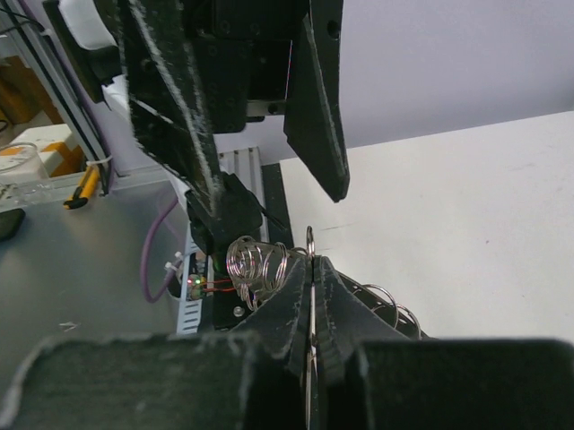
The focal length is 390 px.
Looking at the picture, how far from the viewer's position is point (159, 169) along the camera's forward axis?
30.73 inches

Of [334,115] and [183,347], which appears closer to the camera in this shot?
[183,347]

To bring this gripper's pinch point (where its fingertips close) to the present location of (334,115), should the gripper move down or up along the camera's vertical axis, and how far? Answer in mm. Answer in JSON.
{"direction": "up", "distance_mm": 66}

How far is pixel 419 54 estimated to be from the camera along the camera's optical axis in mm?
683

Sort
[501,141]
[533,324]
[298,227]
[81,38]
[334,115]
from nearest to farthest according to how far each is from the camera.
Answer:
[334,115] < [533,324] < [81,38] < [298,227] < [501,141]

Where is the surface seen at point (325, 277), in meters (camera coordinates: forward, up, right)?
(0.117, -0.019, 0.012)

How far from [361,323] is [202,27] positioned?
0.166 meters

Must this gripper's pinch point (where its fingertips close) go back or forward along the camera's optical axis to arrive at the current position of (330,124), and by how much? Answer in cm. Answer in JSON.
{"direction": "forward", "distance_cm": 2.8}

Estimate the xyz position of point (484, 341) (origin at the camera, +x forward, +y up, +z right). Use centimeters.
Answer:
(3.2, -1.1, 1.7)

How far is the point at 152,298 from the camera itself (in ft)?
1.779

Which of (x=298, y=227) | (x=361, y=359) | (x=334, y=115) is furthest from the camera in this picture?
(x=298, y=227)

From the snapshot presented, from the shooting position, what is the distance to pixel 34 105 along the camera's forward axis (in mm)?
2661

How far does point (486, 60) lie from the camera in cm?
70.0

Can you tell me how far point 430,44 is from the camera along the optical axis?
0.674 m

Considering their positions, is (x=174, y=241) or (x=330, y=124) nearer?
(x=330, y=124)

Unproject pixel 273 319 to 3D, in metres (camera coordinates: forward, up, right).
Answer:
(0.087, -0.023, -0.003)

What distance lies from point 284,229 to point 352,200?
0.413ft

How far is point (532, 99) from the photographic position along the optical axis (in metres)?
0.762

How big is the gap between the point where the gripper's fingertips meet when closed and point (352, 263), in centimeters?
39.9

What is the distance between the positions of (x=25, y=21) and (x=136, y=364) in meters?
0.712

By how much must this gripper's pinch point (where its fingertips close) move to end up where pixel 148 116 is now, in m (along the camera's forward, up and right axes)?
(0.044, 0.067, -0.077)

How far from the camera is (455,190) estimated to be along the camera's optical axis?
615mm

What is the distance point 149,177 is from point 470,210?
58.2 cm

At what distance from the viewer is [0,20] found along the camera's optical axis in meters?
0.573

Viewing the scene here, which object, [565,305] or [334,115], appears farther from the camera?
[565,305]

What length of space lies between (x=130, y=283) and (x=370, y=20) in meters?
0.566

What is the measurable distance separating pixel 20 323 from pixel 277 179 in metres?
0.436
